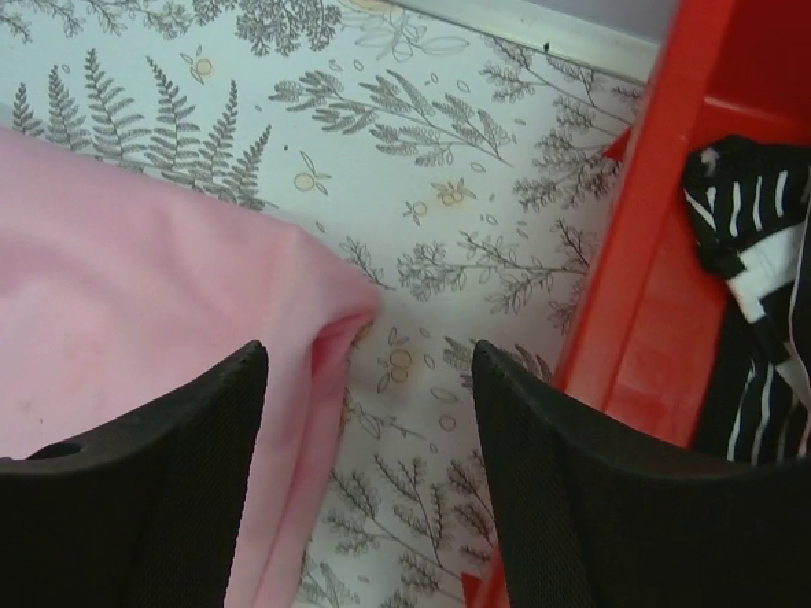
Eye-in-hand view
required lateral move for the pink cloth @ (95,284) - Left.
TCP to the pink cloth along tool axis - 0.06 m.
